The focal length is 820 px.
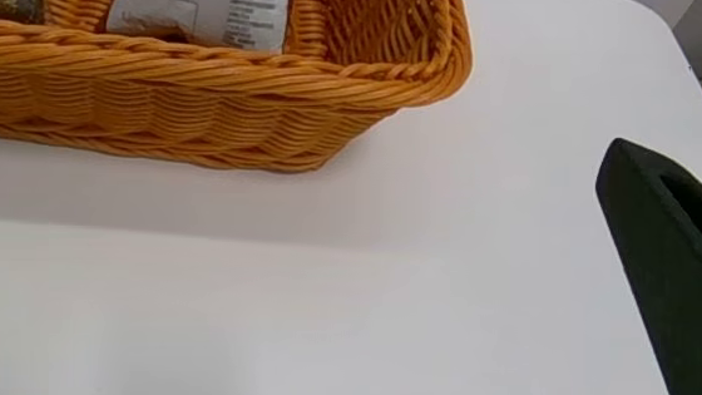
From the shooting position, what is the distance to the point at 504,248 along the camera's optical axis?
1.281ft

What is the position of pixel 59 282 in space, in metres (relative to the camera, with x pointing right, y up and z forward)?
(-0.117, -0.034, 0.314)

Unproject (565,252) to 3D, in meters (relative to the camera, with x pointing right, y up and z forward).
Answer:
(0.097, -0.026, 0.400)

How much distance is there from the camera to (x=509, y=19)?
512 millimetres

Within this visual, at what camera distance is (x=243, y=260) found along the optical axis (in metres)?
0.35

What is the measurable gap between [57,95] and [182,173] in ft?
0.24

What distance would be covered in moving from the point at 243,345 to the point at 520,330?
0.396ft

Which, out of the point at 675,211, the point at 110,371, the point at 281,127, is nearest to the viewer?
the point at 675,211

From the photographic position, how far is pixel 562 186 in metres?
0.43

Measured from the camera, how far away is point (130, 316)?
312 millimetres

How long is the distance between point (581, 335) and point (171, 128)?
19.7cm

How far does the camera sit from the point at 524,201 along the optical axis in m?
0.41

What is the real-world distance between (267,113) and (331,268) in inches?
2.99

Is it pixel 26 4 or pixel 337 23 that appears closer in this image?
pixel 26 4

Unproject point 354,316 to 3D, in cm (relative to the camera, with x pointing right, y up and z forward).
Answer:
(0.0, -4.9, 34.2)

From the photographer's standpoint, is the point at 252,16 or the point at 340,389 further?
the point at 252,16

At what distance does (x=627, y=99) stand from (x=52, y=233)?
0.33 m

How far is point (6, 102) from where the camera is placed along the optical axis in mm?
321

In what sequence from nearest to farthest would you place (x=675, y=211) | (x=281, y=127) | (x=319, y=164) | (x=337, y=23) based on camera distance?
(x=675, y=211), (x=281, y=127), (x=319, y=164), (x=337, y=23)

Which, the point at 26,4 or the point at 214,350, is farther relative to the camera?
the point at 26,4

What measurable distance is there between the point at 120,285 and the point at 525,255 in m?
0.18

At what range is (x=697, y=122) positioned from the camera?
0.49 m

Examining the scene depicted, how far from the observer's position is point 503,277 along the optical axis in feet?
1.25
